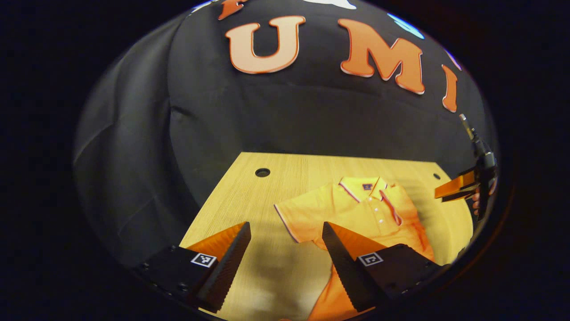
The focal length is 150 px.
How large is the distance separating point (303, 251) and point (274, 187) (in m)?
0.25

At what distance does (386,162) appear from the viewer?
574 millimetres

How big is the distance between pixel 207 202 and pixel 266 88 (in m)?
0.48

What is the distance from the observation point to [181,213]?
1.838ft

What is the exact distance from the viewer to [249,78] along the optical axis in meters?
0.41

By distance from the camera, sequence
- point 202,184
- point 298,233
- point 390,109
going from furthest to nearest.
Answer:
point 202,184, point 390,109, point 298,233

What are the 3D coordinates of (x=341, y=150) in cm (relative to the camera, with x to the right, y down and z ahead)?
(25.4, -6.4, 59.1)

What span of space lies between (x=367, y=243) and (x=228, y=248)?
11.7cm

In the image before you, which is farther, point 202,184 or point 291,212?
point 202,184

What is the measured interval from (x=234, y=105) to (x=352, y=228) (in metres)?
0.60

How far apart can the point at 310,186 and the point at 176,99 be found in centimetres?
68.9

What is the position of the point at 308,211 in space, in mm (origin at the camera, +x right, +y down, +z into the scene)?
(66, 150, 366)

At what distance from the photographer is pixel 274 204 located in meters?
0.39

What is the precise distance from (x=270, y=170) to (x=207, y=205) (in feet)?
0.90

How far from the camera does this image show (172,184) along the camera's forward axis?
52.2 cm

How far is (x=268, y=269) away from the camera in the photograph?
0.725 feet

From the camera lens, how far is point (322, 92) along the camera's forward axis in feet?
1.44

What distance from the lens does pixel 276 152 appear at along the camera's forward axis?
0.63 m

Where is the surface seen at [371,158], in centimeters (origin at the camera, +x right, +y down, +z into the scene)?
(42.1, -2.4, 60.1)

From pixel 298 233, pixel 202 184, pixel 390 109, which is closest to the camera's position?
pixel 298 233

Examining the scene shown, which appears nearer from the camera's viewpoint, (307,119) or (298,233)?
(298,233)

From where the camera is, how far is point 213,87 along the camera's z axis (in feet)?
1.37

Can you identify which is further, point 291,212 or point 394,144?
point 394,144
